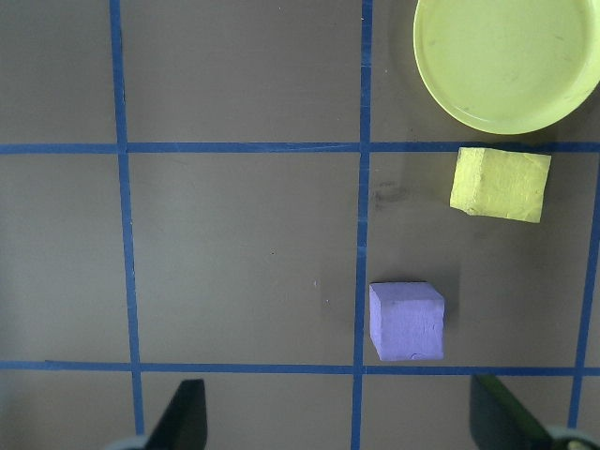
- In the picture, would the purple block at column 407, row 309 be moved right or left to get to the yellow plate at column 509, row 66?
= right
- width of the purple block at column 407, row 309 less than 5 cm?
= No
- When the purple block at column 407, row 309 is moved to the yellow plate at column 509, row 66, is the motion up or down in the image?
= up
